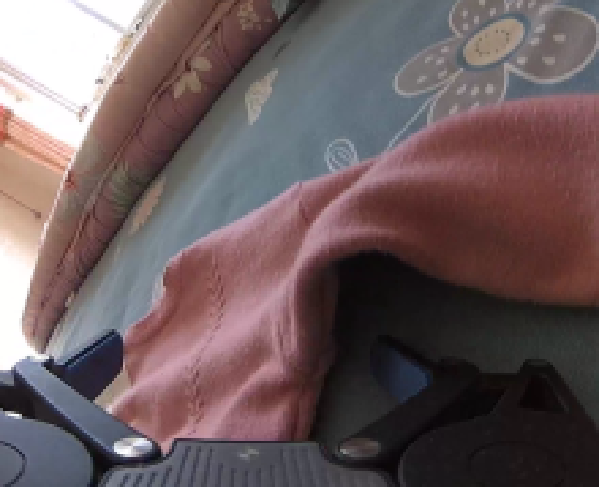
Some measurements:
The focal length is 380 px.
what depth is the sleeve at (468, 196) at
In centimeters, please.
12.3
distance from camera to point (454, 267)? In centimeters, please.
13.0
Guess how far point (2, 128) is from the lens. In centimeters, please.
207.5
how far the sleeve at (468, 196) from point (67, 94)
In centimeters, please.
293.9
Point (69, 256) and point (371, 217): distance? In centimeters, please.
116.8
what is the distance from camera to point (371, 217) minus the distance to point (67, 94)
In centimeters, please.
-212.6
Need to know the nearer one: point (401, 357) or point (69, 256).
point (401, 357)
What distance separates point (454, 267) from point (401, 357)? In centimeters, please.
4.0
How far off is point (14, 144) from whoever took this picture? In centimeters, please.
218.8
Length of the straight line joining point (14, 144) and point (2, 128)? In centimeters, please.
15.7
